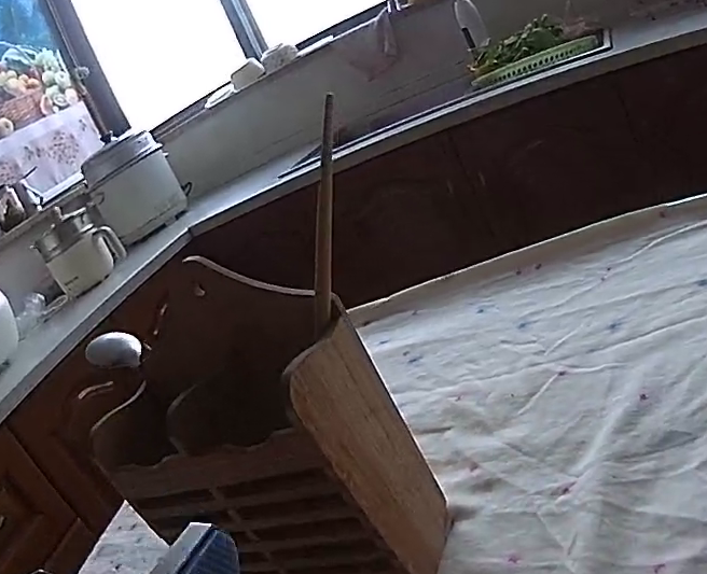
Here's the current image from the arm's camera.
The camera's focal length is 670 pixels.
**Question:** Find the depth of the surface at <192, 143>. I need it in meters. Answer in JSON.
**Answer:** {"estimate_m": 2.21}

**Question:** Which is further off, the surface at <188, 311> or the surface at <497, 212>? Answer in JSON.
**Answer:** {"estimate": "surface at <497, 212>"}

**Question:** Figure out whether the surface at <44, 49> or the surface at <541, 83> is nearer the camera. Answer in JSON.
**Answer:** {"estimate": "surface at <541, 83>"}

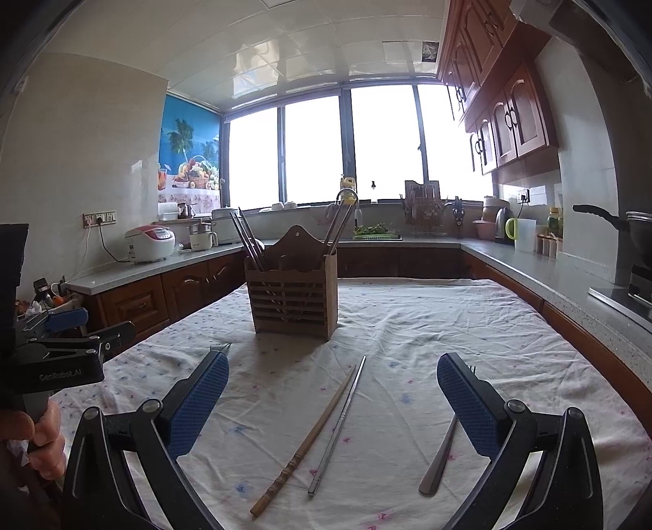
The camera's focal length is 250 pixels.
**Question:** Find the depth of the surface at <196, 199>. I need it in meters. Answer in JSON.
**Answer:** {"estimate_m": 2.01}

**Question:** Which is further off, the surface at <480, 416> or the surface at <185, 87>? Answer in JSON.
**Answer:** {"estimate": "surface at <185, 87>"}

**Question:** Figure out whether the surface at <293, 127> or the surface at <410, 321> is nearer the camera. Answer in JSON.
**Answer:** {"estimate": "surface at <410, 321>"}

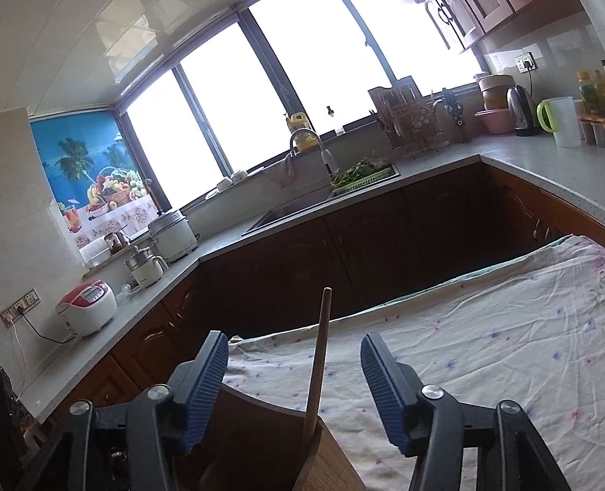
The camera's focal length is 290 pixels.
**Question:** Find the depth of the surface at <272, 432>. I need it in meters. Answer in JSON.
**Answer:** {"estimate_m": 0.17}

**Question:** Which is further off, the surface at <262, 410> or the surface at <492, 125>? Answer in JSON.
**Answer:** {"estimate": "surface at <492, 125>"}

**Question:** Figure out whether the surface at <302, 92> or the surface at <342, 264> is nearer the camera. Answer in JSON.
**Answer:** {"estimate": "surface at <342, 264>"}

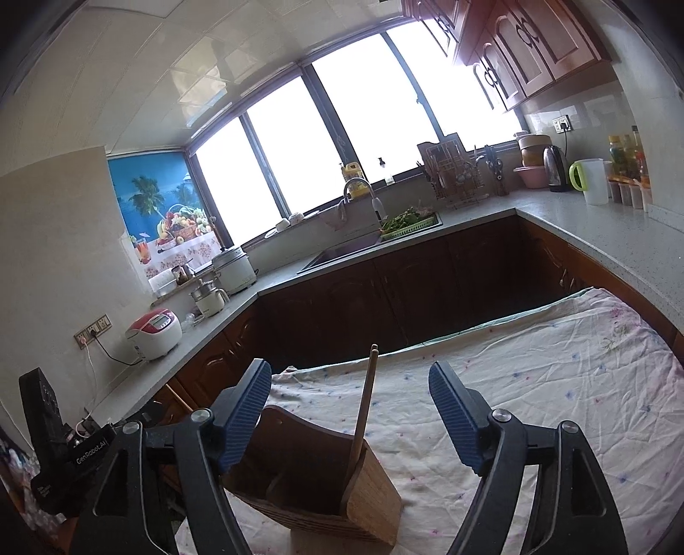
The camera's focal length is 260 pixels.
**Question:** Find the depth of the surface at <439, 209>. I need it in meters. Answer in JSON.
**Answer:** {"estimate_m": 1.45}

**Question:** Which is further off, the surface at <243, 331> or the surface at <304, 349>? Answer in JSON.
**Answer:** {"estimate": "surface at <304, 349>"}

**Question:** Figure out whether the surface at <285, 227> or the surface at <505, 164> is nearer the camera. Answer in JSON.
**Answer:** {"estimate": "surface at <505, 164>"}

